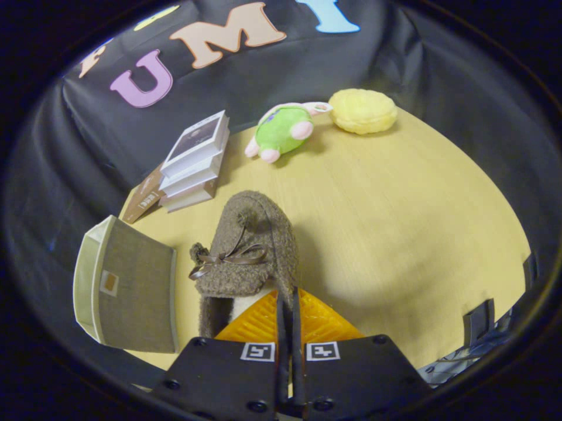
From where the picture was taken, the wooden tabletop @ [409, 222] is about 24.8 cm away.
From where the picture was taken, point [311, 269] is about 25.8 cm away.
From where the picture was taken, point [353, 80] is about 51.2 cm away.
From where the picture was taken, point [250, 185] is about 41.5 cm away.
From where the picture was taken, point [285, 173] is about 39.9 cm away.
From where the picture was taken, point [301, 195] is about 35.4 cm away.
